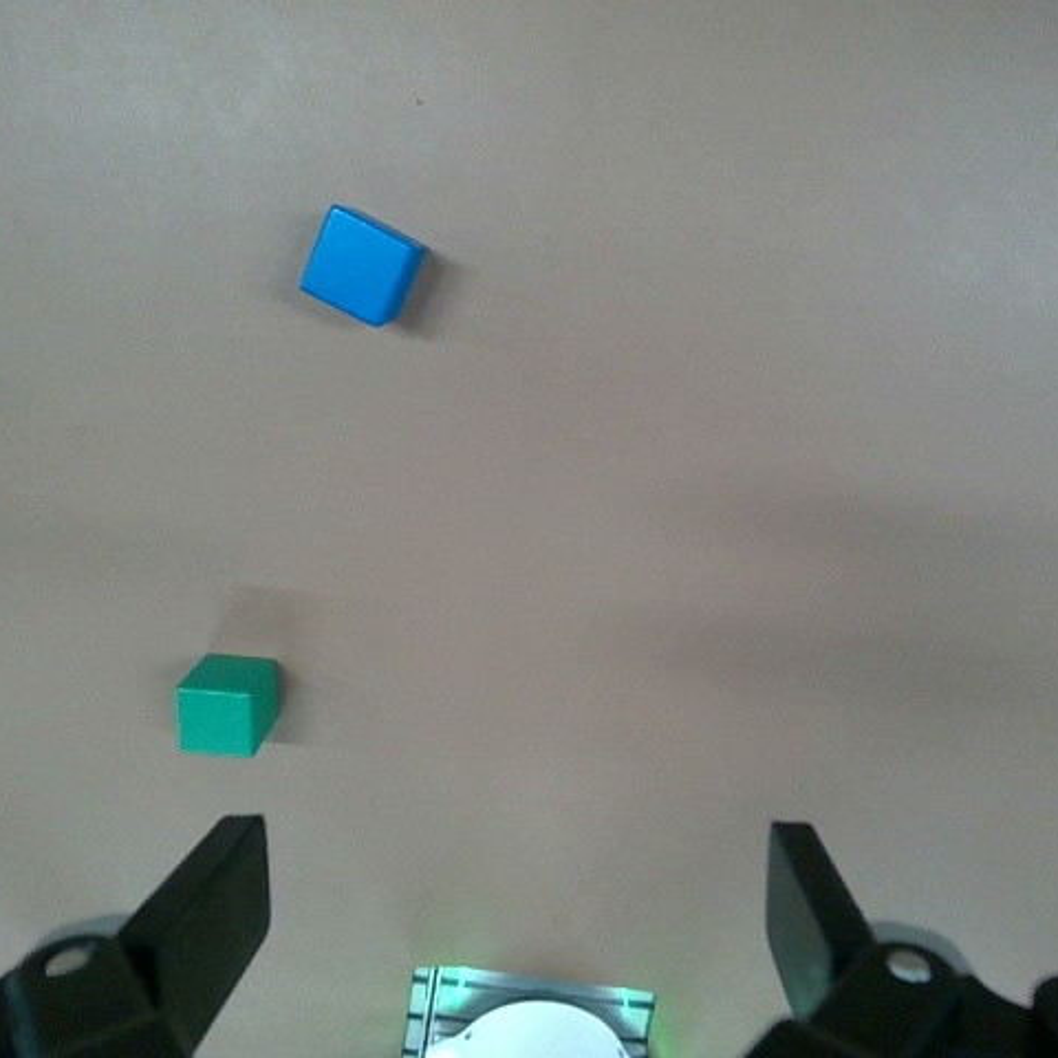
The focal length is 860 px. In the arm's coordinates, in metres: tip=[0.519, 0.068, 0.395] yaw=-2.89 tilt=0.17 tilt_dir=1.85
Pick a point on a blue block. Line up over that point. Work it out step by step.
Blue block: at (364, 265)
Where the gripper would land: (555, 450)
Offset right in the picture ≈ -0.101 m
Offset up in the picture ≈ 0.116 m
Picture right, in the arm's axes = (cos(yaw), sin(yaw)) = (cos(-2.89), sin(-2.89)) = (-0.969, -0.249)
Picture up, in the arm's axes = (-sin(yaw), cos(yaw)) = (0.249, -0.969)
Move = offset right × picture right + offset up × picture up = -0.101 × (-0.969, -0.249) + 0.116 × (0.249, -0.969) = (0.127, -0.087) m
New position = tip + move = (0.519, 0.068) + (0.127, -0.087) = (0.646, -0.019) m
Distance to move = √(0.127² + (-0.087)²) = 0.154 m
Lined up to begin with (within 0.02 m)? 0.154 ≥ 0.02, so no
